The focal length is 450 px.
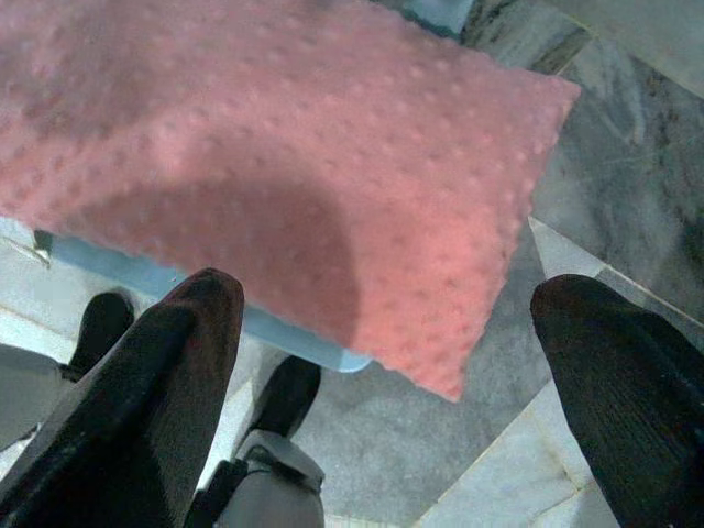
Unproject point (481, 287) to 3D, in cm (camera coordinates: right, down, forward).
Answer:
(8.0, 1.7, 27.5)

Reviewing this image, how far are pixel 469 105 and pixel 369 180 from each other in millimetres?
81

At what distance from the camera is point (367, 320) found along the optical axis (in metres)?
0.29

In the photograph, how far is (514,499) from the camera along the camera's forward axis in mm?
623

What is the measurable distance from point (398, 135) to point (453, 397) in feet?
0.61

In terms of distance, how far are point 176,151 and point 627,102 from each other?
679mm

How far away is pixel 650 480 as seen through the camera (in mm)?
65

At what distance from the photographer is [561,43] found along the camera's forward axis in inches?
26.46

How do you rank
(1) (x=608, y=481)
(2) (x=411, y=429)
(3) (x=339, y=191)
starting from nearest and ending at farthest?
(1) (x=608, y=481) < (3) (x=339, y=191) < (2) (x=411, y=429)

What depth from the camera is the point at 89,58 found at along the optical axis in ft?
0.89

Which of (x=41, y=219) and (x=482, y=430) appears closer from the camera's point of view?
(x=41, y=219)

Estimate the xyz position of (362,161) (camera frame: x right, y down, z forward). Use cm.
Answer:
(0.7, -5.8, 26.2)

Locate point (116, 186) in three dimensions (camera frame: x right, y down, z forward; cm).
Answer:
(-14.3, -4.5, 27.0)

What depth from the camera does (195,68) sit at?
264 millimetres

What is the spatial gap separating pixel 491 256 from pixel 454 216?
34 millimetres

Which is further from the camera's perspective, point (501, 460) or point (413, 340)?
point (501, 460)

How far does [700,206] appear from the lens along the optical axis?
657 mm

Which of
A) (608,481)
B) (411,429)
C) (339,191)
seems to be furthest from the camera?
(411,429)

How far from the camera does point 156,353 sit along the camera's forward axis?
64mm

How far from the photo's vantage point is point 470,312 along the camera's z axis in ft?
0.92

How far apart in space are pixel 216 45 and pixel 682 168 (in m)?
0.70

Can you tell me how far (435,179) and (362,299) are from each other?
0.281ft
